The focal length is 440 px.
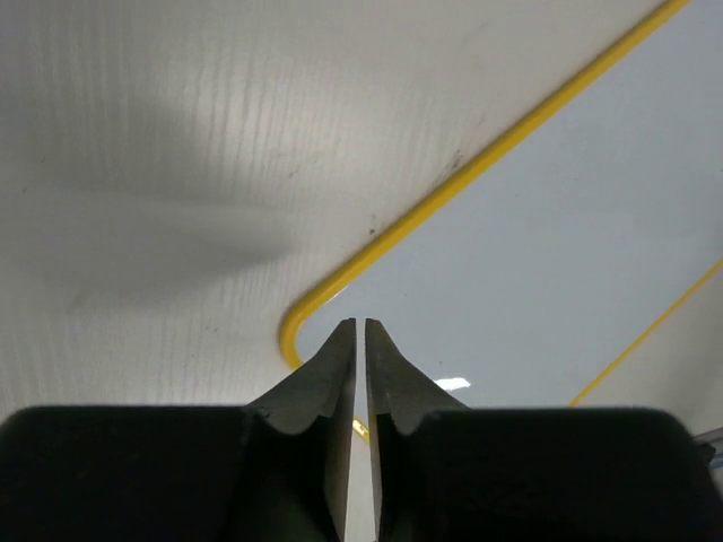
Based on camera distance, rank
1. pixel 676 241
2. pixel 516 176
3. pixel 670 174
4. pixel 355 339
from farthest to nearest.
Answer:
1. pixel 676 241
2. pixel 670 174
3. pixel 516 176
4. pixel 355 339

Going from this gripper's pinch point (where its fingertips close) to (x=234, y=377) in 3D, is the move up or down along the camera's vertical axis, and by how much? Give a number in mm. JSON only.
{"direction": "down", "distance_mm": 24}

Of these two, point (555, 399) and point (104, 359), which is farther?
point (555, 399)

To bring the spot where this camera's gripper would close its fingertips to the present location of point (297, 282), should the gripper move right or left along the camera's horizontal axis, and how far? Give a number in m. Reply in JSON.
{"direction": "left", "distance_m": 0.025}

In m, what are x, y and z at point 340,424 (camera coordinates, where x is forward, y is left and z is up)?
(0.065, 0.003, -0.022)

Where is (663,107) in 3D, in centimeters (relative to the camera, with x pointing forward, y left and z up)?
(23.5, -16.1, 9.1)

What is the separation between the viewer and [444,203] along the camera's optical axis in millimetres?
194

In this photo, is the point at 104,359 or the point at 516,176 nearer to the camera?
the point at 104,359

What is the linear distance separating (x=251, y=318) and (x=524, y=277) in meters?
0.145

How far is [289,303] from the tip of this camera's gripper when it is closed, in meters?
0.042

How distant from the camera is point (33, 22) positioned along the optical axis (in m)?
0.116

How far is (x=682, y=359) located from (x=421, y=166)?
331 millimetres

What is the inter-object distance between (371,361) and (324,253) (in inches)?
3.25

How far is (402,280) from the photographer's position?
200mm

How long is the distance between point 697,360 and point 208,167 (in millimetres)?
434

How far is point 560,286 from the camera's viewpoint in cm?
25.3

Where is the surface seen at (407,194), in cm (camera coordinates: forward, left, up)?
(18.6, -1.8, 3.5)

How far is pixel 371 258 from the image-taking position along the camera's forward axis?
188mm

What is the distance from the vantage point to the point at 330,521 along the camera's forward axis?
68 mm

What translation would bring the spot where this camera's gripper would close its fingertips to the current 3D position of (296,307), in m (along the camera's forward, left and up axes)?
(0.033, 0.026, 0.005)

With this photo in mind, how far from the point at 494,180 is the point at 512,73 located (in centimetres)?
4.5

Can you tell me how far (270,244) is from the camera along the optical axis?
167mm

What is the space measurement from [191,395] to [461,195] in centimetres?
14.1

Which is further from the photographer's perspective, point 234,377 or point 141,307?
point 234,377

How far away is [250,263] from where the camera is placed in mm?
166

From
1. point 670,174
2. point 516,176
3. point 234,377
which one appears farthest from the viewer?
point 670,174

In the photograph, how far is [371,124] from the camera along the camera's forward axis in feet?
0.547
